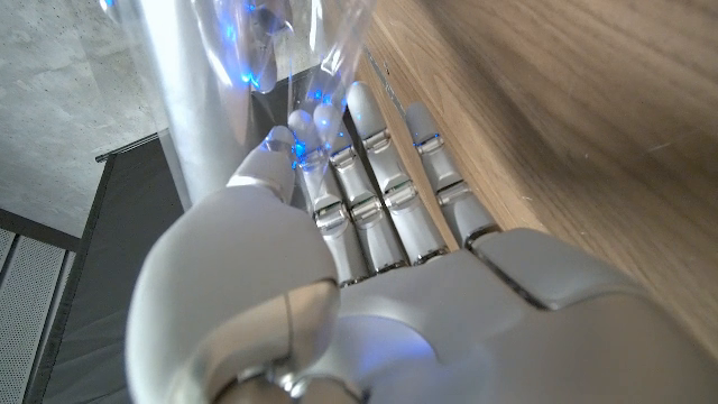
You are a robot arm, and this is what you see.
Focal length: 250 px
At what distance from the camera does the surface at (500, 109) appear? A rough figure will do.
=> about 19 centimeters
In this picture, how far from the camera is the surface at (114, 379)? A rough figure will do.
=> about 52 centimeters
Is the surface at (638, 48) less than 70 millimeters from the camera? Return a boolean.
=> false
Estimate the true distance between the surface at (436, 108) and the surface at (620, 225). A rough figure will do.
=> about 19 centimeters
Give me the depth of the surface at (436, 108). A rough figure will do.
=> about 28 centimeters
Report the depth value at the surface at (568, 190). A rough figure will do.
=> about 16 centimeters
